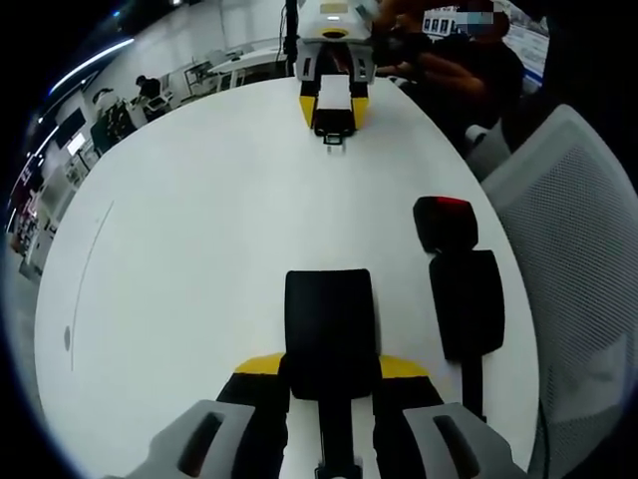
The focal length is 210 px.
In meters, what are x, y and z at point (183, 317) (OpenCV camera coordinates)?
(-0.114, 0.051, 0.133)

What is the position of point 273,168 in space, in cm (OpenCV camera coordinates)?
(-5.8, -9.1, 20.8)

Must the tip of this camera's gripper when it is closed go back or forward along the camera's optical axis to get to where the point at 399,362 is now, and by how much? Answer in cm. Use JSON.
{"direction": "back", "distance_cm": 2.8}

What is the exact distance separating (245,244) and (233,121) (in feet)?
0.86

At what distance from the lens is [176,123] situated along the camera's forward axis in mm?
326

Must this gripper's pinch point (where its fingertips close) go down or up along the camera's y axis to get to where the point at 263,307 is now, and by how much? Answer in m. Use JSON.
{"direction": "up", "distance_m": 0.020}

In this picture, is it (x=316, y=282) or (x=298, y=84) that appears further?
(x=298, y=84)

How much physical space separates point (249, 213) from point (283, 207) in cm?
3.2

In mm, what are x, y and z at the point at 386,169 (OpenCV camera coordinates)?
(62, -89, 206)

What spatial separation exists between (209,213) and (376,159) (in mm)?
185

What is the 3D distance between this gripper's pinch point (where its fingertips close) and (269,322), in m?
0.05

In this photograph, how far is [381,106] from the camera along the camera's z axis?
296 mm

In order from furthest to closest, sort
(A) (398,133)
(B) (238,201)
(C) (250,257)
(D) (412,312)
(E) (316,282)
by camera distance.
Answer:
1. (A) (398,133)
2. (B) (238,201)
3. (C) (250,257)
4. (D) (412,312)
5. (E) (316,282)

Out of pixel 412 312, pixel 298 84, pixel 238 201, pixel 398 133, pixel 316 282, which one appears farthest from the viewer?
pixel 298 84

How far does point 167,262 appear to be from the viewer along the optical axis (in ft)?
0.51

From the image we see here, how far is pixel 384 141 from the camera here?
23.4 cm

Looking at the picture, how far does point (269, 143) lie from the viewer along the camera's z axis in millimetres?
234

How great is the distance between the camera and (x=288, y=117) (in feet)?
0.89

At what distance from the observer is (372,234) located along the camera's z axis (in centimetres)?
16.7

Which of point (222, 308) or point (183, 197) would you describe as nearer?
point (222, 308)

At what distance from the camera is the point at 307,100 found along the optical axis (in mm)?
214

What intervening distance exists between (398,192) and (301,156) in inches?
4.42

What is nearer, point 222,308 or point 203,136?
point 222,308

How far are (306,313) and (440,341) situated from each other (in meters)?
0.10

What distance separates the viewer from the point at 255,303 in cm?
14.0

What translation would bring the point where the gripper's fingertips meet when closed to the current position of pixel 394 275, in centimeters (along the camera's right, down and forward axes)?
(4.5, -4.2, 3.4)

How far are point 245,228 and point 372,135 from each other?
0.20m
